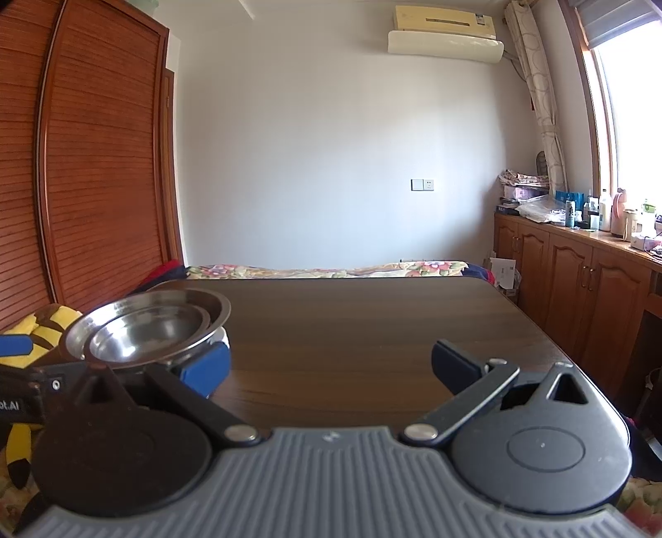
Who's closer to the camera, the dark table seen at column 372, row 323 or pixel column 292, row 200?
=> The dark table seen at column 372, row 323 is closest.
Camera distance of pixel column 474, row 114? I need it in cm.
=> It's about 190.7cm away.
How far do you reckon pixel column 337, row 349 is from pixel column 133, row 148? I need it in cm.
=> That's roughly 130.8cm.
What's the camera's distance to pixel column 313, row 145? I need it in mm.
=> About 2083mm from the camera.
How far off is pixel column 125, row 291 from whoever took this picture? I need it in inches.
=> Roughly 41.6in from the viewpoint.
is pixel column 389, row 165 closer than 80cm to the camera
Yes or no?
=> no
